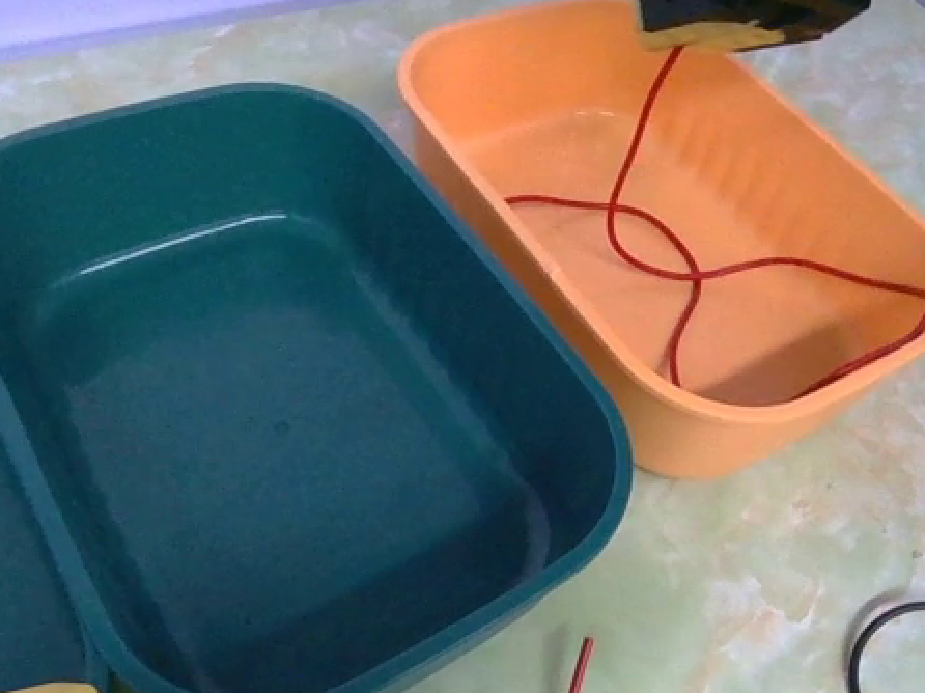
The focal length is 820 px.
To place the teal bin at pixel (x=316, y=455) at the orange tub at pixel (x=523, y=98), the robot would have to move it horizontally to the right in the image.
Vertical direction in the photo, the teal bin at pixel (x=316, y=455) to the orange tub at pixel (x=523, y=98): up.
